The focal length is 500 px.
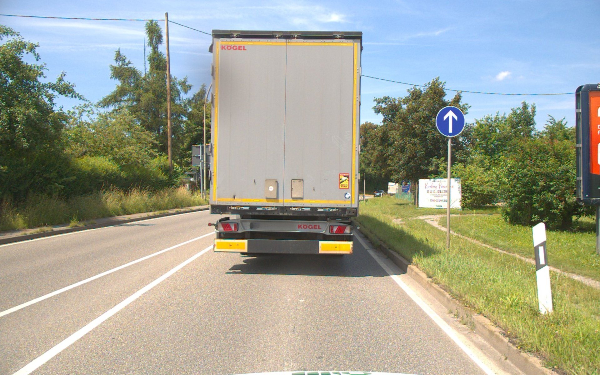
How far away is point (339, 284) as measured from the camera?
8040 millimetres

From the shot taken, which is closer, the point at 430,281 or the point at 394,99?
the point at 430,281

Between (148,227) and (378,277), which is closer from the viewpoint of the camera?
(378,277)

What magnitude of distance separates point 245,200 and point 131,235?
750cm

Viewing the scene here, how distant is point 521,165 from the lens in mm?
19666

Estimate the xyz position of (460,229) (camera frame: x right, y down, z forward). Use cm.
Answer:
(605, 168, 1962)

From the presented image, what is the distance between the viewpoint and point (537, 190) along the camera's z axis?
18330mm

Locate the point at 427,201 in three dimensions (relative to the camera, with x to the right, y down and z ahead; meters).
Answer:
(7.88, 1.01, 32.35)

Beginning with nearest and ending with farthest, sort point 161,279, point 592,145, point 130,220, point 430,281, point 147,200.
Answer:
point 430,281
point 161,279
point 592,145
point 130,220
point 147,200

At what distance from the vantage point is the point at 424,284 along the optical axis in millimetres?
8012

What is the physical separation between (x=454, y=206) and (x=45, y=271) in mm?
25657

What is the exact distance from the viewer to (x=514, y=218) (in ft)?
69.9

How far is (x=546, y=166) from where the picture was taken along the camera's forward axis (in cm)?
1784

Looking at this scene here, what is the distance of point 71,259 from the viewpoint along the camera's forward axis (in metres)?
9.96

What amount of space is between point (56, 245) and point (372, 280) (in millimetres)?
8211

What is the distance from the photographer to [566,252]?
42.0 ft

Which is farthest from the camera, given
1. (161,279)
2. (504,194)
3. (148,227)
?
(504,194)

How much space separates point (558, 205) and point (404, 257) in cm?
1022

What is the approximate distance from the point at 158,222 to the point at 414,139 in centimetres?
2085

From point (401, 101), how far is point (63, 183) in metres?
26.0

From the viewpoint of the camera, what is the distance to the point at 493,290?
633cm

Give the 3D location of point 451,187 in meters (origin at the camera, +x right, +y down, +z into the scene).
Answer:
(8.90, 0.15, 30.64)

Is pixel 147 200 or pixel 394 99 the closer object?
pixel 147 200
